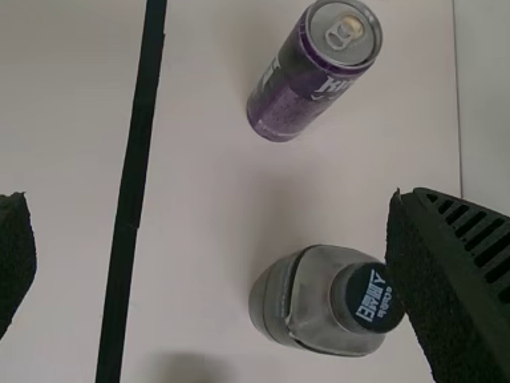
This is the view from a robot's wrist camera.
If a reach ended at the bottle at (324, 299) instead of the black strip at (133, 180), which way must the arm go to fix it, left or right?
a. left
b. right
a

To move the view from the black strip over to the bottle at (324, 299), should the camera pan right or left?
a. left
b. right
b

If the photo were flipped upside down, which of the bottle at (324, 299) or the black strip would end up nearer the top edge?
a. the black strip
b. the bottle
b

